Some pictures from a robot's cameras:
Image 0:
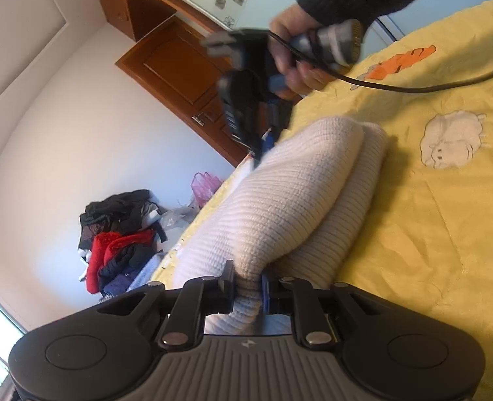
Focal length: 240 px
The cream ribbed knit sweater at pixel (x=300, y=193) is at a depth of thirteen centimetres.
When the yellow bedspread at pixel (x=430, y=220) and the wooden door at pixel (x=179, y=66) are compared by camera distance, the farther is the wooden door.
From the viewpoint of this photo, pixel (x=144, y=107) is two hundred nineteen centimetres away.
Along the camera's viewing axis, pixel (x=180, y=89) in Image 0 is two hundred twenty-five centimetres out.
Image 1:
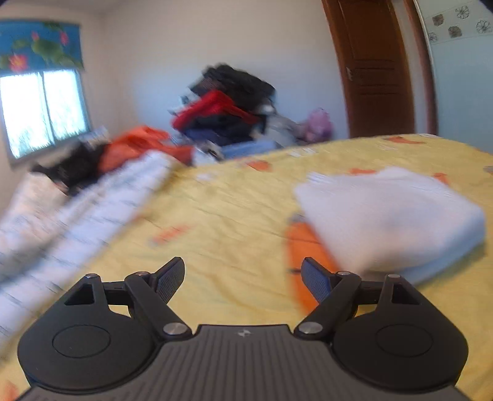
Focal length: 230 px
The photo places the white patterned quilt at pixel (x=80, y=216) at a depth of forty-five centimetres.
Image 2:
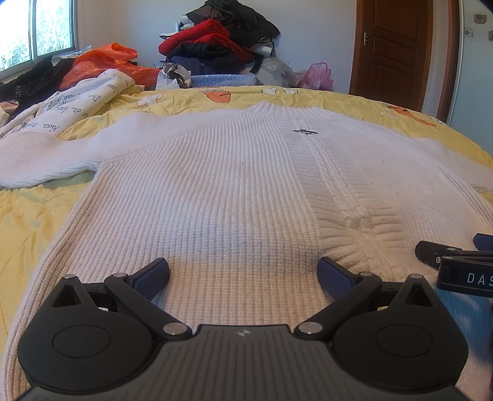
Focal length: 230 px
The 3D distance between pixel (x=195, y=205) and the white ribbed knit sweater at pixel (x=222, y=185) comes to four centimetres.
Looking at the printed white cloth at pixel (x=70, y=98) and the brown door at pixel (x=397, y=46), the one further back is the brown door.
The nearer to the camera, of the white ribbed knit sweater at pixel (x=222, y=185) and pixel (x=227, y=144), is the white ribbed knit sweater at pixel (x=222, y=185).
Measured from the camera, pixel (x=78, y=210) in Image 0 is two hundred one centimetres away.
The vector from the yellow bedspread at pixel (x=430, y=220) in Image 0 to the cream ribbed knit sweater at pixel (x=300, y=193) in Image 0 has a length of eight centimetres.
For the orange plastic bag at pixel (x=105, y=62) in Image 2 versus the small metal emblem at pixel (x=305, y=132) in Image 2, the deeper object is the orange plastic bag.
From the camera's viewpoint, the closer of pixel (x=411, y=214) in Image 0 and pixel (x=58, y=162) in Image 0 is pixel (x=411, y=214) in Image 0.
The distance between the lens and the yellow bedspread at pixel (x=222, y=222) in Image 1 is forty-two centimetres.
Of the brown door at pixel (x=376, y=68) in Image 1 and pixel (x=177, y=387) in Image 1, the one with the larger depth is the brown door at pixel (x=376, y=68) in Image 1.
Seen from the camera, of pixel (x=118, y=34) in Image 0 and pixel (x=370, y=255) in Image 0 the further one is pixel (x=118, y=34) in Image 0.
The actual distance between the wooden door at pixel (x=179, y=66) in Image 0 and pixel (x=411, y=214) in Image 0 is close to two hundred sixty-eight centimetres.
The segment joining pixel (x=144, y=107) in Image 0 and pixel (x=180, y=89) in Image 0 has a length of forty-one centimetres.
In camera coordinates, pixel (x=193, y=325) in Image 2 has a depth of eleven centimetres.
